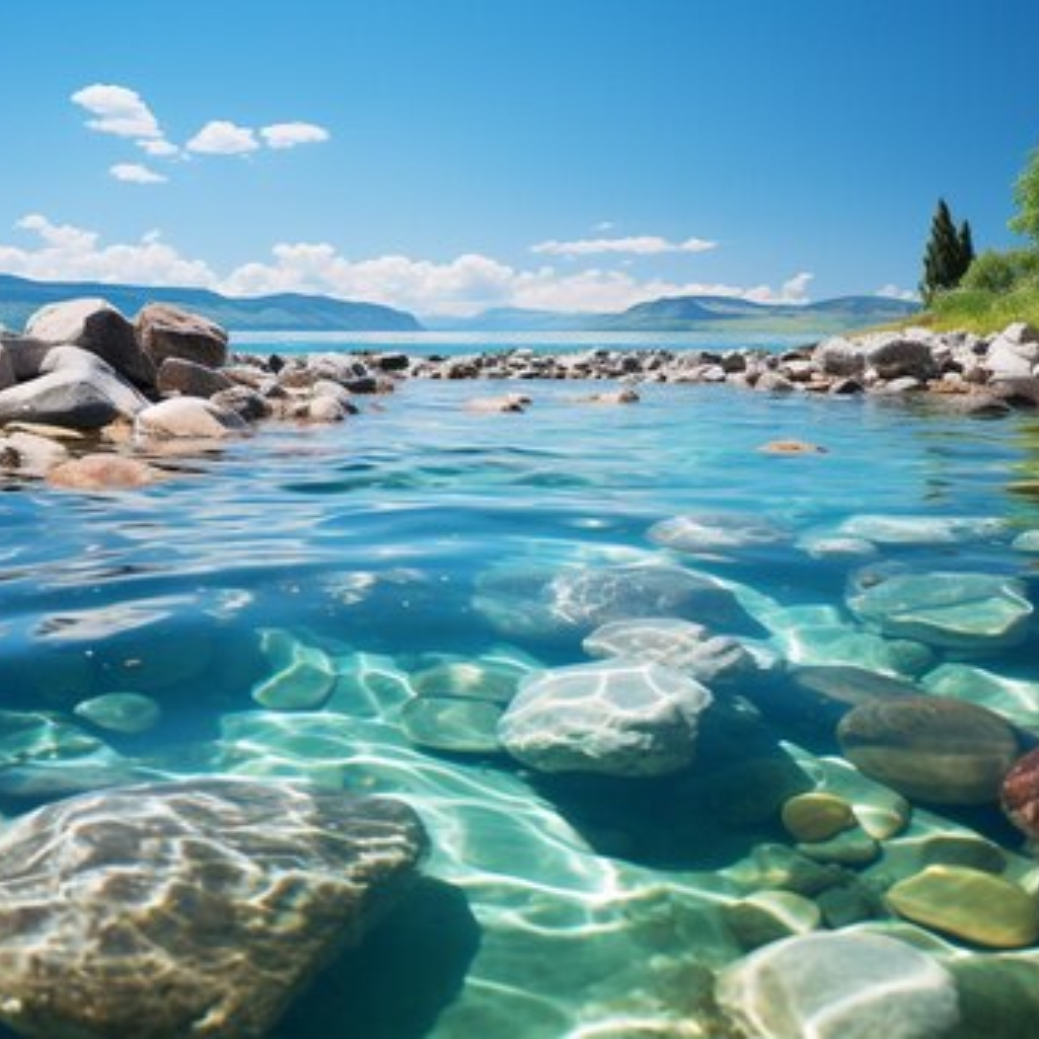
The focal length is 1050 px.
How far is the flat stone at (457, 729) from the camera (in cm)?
301.4
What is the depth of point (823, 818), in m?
2.505
